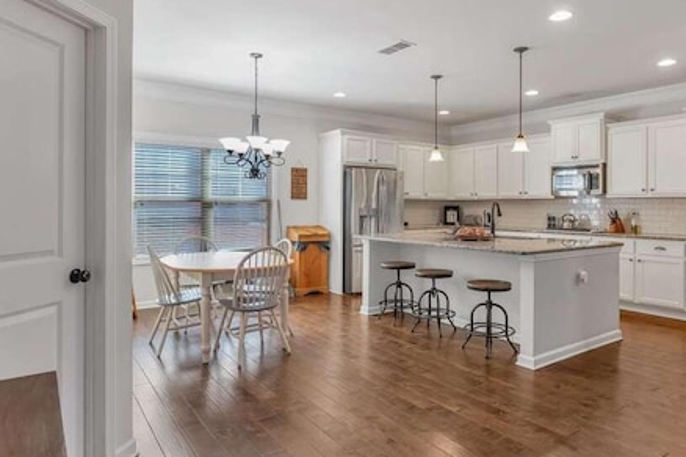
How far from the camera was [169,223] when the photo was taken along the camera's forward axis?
6.19 m

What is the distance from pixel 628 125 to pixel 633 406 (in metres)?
3.97

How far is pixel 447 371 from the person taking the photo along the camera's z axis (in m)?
3.63

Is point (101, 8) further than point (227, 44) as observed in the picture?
No

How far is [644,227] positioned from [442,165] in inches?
128

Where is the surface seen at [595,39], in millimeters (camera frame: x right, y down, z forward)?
(2179, -1625, 4075)

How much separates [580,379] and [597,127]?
12.4 feet

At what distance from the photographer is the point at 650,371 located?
3538mm

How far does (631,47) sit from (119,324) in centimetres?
456

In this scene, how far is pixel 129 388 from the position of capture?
2497mm

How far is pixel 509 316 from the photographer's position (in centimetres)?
447

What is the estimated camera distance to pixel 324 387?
3.39 m

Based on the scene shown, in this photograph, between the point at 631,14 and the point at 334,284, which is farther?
the point at 334,284

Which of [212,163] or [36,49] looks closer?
[36,49]

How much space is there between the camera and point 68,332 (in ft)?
7.33

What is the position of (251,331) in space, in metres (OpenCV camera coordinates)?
(-0.84, 0.95, 4.69)

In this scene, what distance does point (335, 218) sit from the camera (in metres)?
6.92

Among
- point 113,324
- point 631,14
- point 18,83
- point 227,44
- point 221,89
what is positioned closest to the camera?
point 18,83

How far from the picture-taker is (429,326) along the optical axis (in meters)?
4.96

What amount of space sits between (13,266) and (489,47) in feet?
12.9

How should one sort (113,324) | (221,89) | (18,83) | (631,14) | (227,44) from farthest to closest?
(221,89) > (227,44) > (631,14) > (113,324) > (18,83)

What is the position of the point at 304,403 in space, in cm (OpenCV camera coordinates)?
(-23, 109, 314)

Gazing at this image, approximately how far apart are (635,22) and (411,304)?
3.30 metres
